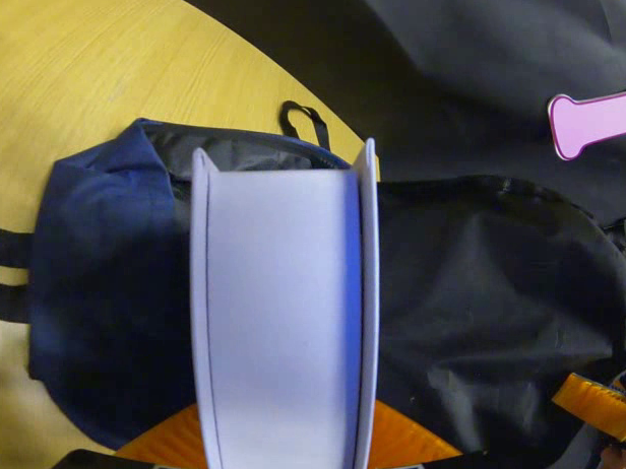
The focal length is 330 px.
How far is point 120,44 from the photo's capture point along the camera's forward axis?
21.0 cm

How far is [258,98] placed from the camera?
0.358 metres

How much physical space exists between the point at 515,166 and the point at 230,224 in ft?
2.208

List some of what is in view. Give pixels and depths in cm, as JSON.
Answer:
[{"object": "book", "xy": [283, 342], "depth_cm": 7.6}]

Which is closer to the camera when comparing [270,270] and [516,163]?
[270,270]

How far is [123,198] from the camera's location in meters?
0.181

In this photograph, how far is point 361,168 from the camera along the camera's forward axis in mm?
86

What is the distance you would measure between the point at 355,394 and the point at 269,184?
0.222 ft

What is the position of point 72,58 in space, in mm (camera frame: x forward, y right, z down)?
(171, -195, -174)

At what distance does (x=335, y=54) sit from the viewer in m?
0.392

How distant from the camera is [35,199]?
6.06 inches

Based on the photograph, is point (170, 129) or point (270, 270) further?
point (170, 129)

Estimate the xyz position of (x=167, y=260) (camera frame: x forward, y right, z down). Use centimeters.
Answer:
(19.1, -9.4, 1.8)

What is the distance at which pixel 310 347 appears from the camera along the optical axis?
0.076m

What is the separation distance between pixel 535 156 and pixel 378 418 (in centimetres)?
63.9

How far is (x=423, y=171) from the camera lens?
2.212 feet

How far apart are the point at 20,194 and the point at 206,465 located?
211 millimetres

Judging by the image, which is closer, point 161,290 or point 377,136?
point 161,290
